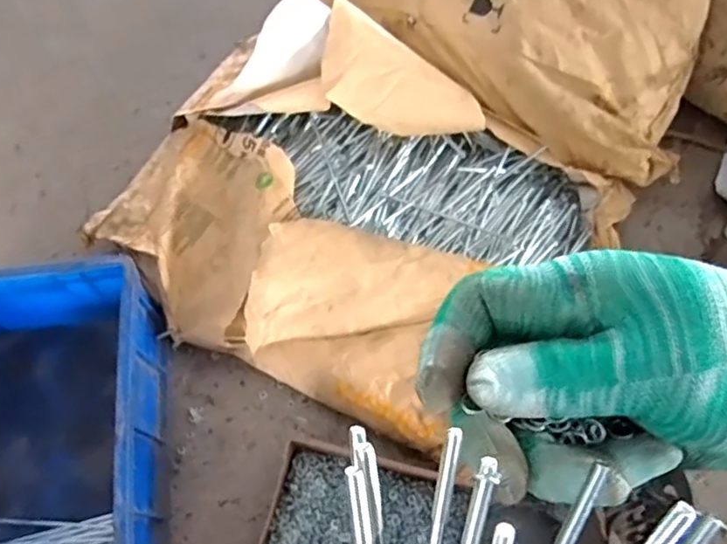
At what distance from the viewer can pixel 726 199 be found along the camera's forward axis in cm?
90.7

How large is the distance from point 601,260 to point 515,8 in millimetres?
693

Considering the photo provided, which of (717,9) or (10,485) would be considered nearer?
(10,485)

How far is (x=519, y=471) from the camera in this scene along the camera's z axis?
0.675ft

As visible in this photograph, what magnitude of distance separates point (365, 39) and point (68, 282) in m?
0.478

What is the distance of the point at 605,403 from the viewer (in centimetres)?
20.3

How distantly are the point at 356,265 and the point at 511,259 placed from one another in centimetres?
22.6

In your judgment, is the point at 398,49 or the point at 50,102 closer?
the point at 398,49

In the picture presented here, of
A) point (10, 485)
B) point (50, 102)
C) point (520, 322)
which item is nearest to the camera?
point (520, 322)

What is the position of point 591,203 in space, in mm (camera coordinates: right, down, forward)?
(316, -93, 862)

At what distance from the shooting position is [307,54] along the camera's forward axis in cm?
80.4

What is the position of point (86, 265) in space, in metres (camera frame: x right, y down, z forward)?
(-0.334, -0.008, 0.743)

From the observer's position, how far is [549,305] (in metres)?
0.219

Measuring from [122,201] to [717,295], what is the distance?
2.660ft

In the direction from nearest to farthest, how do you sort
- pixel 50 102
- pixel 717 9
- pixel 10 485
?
1. pixel 10 485
2. pixel 717 9
3. pixel 50 102

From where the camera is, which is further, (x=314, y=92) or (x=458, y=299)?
(x=314, y=92)

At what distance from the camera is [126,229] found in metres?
0.838

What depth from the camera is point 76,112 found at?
1.003 meters

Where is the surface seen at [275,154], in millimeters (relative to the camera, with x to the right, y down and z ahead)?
(-118, -158, 840)

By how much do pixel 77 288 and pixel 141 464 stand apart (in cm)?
23.4

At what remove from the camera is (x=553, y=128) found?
33.65 inches

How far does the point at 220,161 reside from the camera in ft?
2.827

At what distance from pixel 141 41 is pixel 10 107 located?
0.236m
